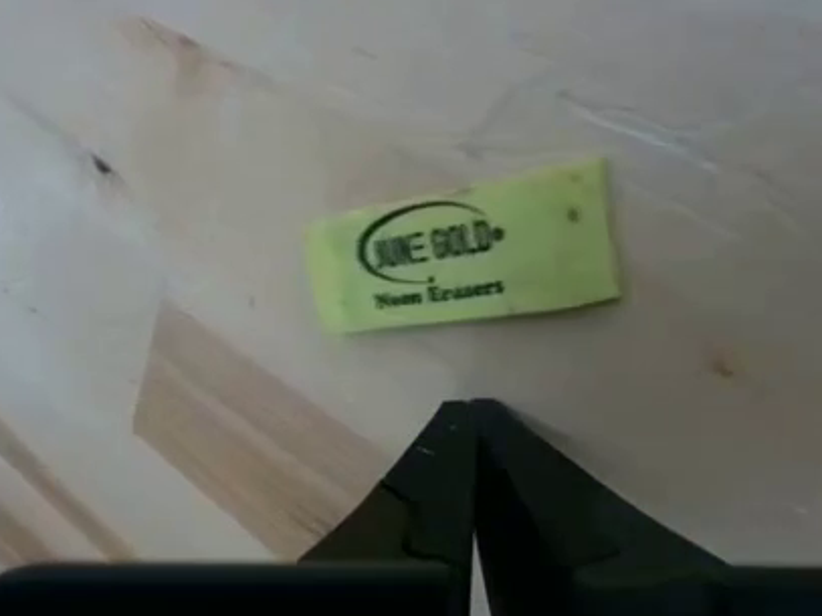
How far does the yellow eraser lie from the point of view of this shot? 0.091 metres.
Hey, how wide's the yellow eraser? 0.018 metres.
